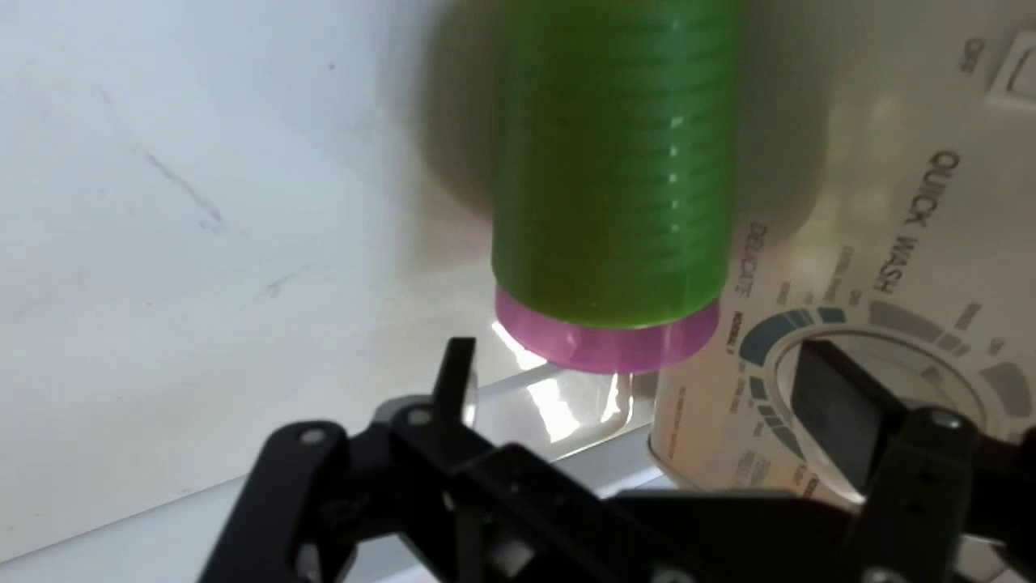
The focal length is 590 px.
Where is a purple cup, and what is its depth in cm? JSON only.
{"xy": [606, 344], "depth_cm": 17.3}
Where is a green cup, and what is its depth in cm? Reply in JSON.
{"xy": [615, 178], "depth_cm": 14.9}
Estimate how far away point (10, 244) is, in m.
0.160
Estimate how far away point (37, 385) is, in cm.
19.1
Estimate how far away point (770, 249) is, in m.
0.194
